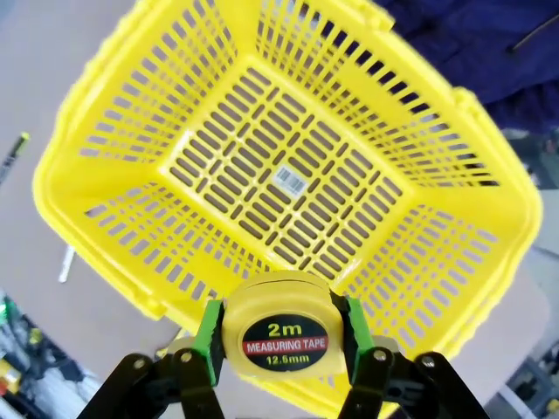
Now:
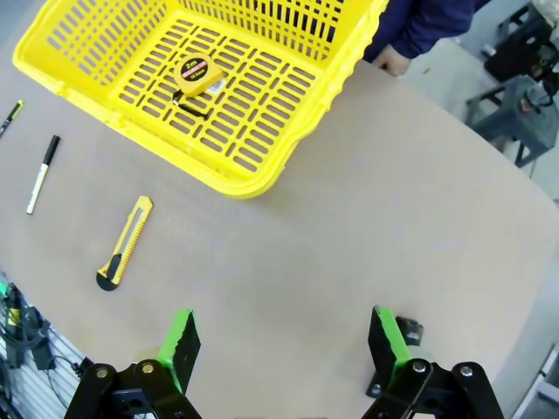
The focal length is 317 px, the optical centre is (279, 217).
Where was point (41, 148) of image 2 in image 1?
hidden
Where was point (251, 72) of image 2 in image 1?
[338, 176]
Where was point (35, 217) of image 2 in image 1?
[69, 286]
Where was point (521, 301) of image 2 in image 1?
[498, 377]
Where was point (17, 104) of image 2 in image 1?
[21, 137]
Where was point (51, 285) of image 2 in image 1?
[100, 351]
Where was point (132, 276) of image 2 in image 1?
hidden
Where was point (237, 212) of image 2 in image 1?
hidden
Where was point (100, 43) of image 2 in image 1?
[152, 124]
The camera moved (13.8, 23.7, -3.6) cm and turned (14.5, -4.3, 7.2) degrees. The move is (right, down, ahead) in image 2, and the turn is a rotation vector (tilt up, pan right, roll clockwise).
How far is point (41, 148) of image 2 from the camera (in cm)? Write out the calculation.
Same point in image 1: hidden, so can't triangulate
Depth ≈ 41.8 cm
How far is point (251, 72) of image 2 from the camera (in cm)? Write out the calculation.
Same point in image 1: (338, 176)
Lens distortion: too large to triangulate
Depth ≈ 40.8 cm
